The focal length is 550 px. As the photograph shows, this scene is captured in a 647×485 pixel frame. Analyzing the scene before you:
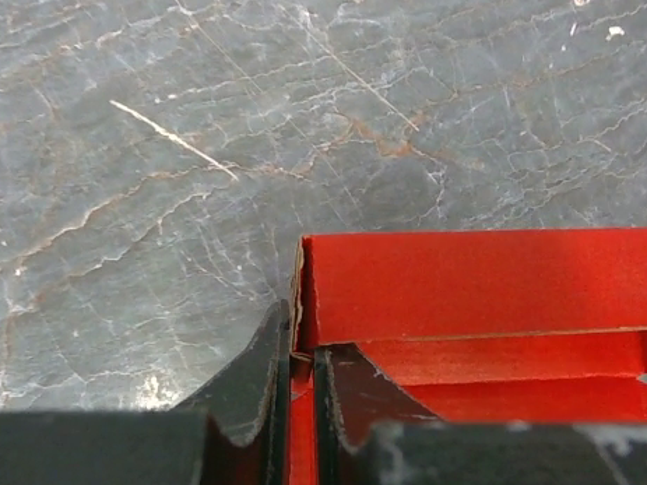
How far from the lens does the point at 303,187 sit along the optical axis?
251 mm

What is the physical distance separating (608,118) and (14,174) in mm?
283

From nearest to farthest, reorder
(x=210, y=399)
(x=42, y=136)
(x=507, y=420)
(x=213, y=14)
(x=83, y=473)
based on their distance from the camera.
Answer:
(x=83, y=473) → (x=210, y=399) → (x=507, y=420) → (x=42, y=136) → (x=213, y=14)

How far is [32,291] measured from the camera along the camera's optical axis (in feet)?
0.75

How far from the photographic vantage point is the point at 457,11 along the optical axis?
0.915 feet

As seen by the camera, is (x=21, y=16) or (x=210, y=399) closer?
(x=210, y=399)

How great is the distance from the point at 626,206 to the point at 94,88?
25.8 cm

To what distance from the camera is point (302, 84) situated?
262 mm

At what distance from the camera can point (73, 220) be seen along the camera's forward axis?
238 mm

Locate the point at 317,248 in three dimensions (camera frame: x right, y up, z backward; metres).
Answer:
(-0.001, -0.001, -0.111)

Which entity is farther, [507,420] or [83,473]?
[507,420]

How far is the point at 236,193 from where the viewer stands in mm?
248

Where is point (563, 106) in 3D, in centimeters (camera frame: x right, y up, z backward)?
(11.9, 6.7, -27.3)

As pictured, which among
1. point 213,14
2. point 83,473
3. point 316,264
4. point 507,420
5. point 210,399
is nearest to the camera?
point 83,473

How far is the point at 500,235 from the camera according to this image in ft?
0.38

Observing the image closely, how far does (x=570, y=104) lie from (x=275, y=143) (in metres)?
0.15

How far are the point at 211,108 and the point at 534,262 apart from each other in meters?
0.18

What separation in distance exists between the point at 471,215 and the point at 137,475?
23.5cm

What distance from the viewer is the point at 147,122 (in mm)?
251

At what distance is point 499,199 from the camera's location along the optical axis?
259 millimetres

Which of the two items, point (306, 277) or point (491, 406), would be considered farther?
point (491, 406)

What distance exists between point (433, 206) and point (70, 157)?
0.17 metres

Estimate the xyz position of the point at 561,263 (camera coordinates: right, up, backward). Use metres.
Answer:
(0.049, -0.004, -0.114)
